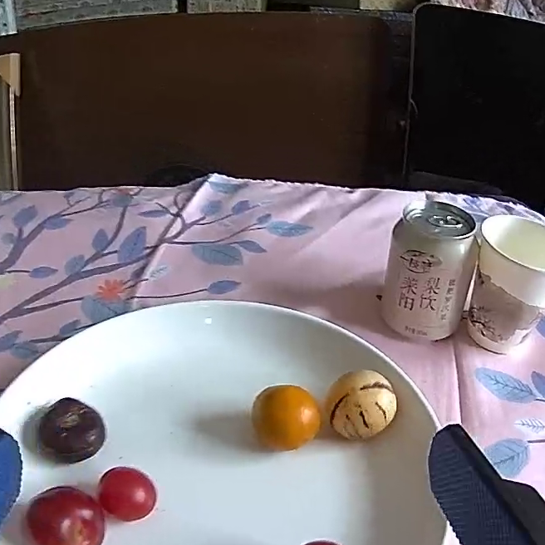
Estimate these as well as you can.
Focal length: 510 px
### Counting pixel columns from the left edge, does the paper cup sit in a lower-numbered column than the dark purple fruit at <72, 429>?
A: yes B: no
B

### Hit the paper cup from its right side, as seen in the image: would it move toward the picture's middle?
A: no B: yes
B

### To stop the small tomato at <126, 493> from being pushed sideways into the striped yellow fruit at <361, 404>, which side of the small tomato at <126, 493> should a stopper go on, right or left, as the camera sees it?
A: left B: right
B

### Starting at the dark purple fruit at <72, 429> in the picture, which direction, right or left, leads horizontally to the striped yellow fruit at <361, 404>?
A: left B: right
B

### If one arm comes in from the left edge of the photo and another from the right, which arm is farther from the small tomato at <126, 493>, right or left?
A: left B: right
B

